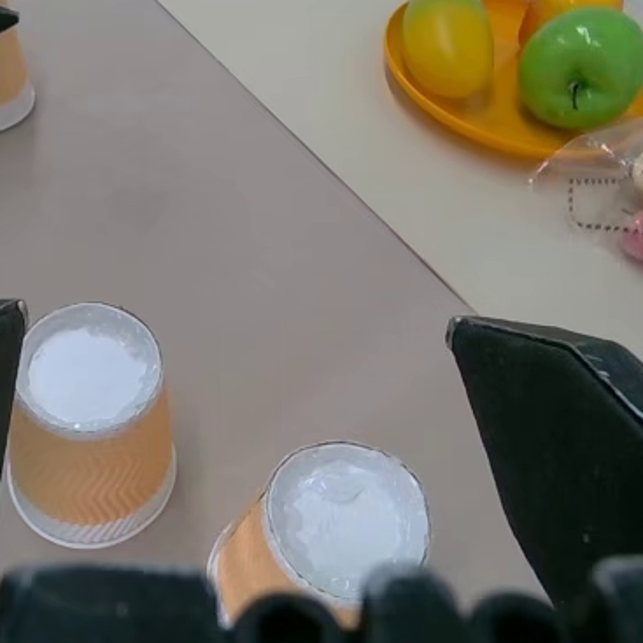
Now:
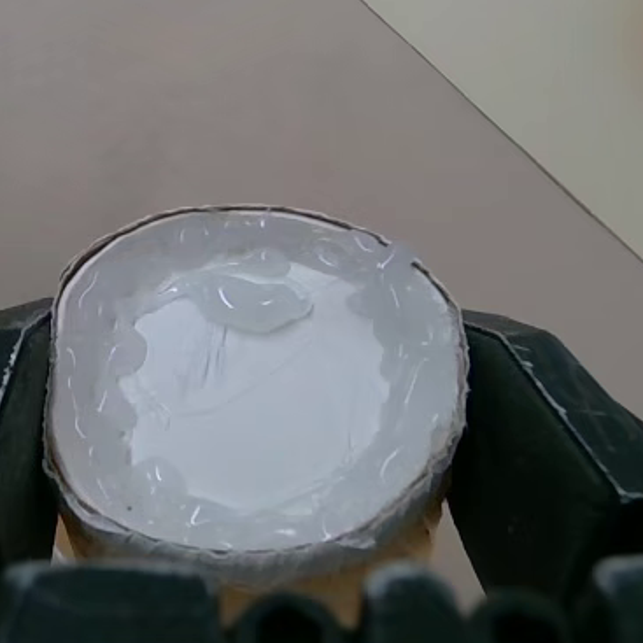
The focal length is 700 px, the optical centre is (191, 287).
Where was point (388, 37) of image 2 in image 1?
[206, 60]
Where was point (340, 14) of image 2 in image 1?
[171, 42]
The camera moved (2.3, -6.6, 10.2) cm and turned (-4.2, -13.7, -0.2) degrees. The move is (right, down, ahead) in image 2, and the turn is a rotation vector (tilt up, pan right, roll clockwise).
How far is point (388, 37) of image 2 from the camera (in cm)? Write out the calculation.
Match in image 1: (206, 60)
Lens distortion: small
Without the rotation = (206, 60) rotated by (4.2, 13.7, 0.2) degrees = (382, -7)
Disparity in y = -7 − 37 = -44 px
Pixels from centre = -7 − 287 = -294 px
Depth = (focal length × move down − pixels from centre × move ahead) ÷ disparity = (700 × (-6.6) − (-294) × 10.2) ÷ (-44) = (-4620 − (-2998.8)) ÷ (-44) = -1621.2 ÷ (-44) = 36.8 cm
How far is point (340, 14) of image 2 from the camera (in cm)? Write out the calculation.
Match in image 1: (171, 42)
Lens distortion: small
Without the rotation = (171, 42) rotated by (4.2, 13.7, 0.2) degrees = (344, -24)
Disparity in y = -24 − 14 = -38 px
Pixels from centre = -24 − 287 = -311 px
Depth = (focal length × move down − pixels from centre × move ahead) ÷ disparity = (700 × (-6.6) − (-311) × 10.2) ÷ (-38) = (-4620 − (-3172.2)) ÷ (-38) = -1447.8 ÷ (-38) = 38.1 cm
